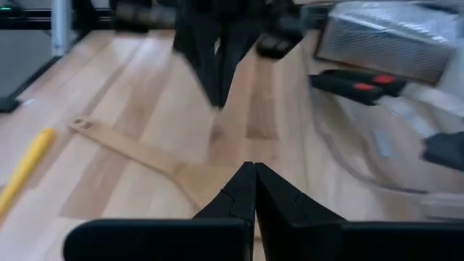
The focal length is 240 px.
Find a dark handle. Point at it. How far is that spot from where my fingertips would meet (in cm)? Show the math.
Where the fingertips would meet: at (255, 171), depth ≈ 10.9 cm
Dark handle: at (361, 93), depth ≈ 24.5 cm
Ahead = object depth − fingertip depth = 24.5 − 10.9 = 13.6 cm
Right of the fingertips ≈ 12.4 cm
Down from the fingertips ≈ -5.9 cm
Straight-line distance = √(ahead² + right² + down²) = √(13.6² + 12.4² + (-5.9)²) = 19.3 cm
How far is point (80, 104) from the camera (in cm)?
35.0
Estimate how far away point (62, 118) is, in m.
0.331
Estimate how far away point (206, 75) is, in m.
0.206
